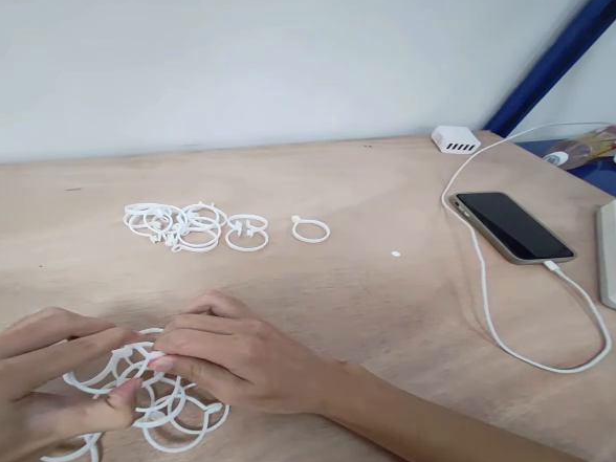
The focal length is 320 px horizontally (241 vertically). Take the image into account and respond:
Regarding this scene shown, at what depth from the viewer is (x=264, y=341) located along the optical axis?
0.190 m

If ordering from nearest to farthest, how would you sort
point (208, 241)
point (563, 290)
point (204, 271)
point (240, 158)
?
1. point (204, 271)
2. point (208, 241)
3. point (563, 290)
4. point (240, 158)

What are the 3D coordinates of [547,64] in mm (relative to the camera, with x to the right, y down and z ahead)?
(357, -332, 648)

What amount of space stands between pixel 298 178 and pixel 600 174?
65.0 cm

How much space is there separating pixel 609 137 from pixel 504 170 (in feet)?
0.856

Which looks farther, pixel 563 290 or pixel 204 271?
pixel 563 290

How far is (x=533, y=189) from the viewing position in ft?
1.802

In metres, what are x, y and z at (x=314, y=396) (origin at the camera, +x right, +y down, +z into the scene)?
(0.004, 0.138, 0.191)

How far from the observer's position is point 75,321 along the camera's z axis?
157 mm

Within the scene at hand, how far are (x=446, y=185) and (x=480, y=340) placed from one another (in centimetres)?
30.3

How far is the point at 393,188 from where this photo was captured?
0.490 m

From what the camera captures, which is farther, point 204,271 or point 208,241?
point 208,241

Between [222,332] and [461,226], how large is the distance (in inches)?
14.34

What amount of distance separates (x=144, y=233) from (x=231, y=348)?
220 millimetres

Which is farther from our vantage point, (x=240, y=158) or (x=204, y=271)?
(x=240, y=158)

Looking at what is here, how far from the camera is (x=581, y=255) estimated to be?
431 mm

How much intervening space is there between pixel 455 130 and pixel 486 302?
435 millimetres

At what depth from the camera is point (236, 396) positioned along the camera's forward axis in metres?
0.178

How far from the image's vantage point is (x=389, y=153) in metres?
0.574

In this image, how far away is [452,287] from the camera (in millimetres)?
355

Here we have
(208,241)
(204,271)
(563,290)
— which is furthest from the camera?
(563,290)

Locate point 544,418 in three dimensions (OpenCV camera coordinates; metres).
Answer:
(0.174, 0.188, 0.257)

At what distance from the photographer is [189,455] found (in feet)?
0.577
